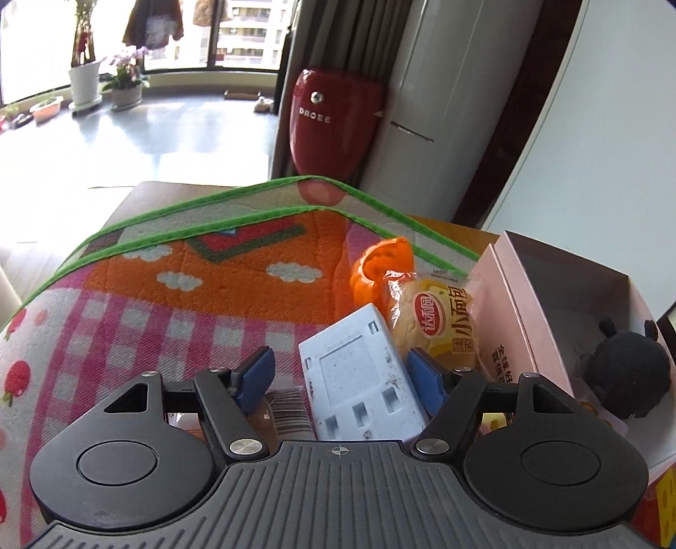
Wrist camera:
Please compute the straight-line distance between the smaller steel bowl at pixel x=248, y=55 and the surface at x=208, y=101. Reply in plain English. This photo doesn't show any smaller steel bowl.
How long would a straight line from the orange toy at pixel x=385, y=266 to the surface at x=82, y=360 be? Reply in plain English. The distance from the orange toy at pixel x=385, y=266 to the surface at x=82, y=360 is 20.1 cm.
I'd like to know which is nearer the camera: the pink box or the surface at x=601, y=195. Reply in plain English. The nearer to the camera, of the pink box and the surface at x=601, y=195, is the pink box.
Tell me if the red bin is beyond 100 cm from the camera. No
